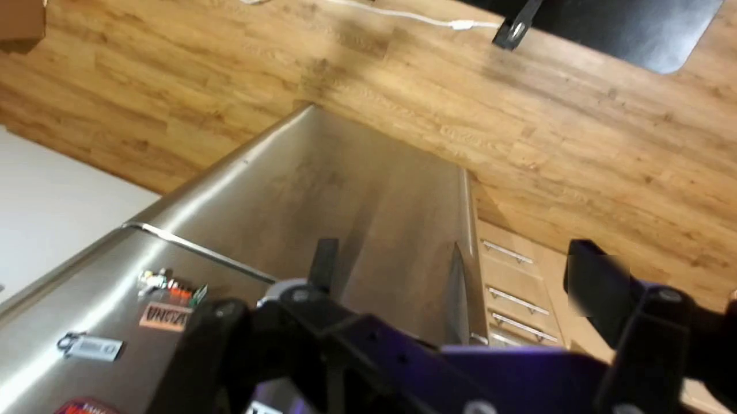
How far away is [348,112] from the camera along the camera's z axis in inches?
63.72

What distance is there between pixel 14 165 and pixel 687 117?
8.334 ft

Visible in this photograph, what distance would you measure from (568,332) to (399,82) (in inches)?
38.77

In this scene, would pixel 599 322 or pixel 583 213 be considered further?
pixel 583 213

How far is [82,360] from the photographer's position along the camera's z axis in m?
0.520

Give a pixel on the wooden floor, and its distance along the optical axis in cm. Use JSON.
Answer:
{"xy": [576, 132], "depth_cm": 148.6}

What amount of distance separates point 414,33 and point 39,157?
1.682 meters

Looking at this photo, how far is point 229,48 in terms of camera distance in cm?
159.9

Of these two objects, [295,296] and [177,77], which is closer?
[295,296]

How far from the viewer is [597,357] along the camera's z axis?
111.3cm

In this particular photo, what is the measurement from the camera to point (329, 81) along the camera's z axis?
1.583 meters

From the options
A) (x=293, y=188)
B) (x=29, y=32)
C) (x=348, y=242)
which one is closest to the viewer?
(x=348, y=242)

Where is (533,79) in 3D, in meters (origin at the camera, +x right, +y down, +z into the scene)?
(0.553, -0.440, 1.443)

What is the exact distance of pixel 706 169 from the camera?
1.455 meters

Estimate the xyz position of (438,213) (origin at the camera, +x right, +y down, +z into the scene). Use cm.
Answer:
(18.9, 1.6, 118.9)

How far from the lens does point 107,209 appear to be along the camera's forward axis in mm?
1710

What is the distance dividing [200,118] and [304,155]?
0.758 metres

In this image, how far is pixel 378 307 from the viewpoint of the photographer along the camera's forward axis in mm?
780
